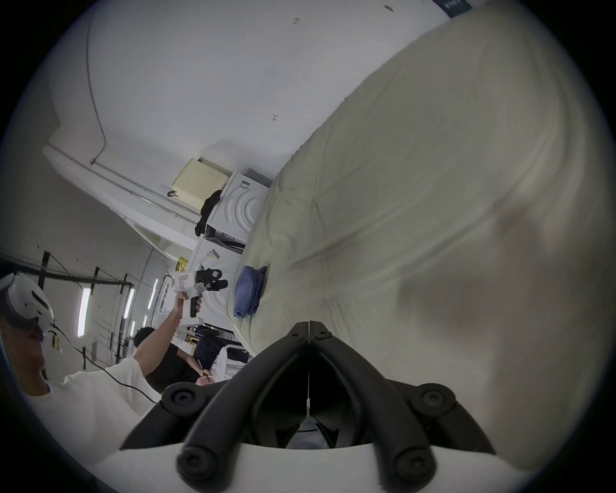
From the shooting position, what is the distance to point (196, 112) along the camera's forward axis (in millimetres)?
1000

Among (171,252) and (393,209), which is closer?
(393,209)

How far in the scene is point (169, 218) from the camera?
178.9 centimetres

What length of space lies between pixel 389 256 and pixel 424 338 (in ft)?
0.32

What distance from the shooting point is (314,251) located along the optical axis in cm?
34.9

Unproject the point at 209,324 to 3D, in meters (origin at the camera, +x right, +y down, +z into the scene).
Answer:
(-0.696, 0.546, 1.086)

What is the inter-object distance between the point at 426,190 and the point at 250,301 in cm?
50.5

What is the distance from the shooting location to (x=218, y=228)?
1258mm

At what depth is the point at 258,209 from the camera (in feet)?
4.83

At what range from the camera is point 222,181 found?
155.7 centimetres

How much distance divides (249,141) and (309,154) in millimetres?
824

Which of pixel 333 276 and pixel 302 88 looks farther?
pixel 302 88

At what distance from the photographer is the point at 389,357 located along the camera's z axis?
142 millimetres

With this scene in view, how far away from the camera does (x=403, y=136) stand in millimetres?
236

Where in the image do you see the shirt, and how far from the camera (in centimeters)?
(248, 290), 51.0 centimeters

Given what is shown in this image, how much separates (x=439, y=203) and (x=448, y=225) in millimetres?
30

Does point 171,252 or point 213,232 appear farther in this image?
point 171,252

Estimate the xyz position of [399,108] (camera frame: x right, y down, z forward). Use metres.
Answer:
(0.186, -0.281, 0.268)
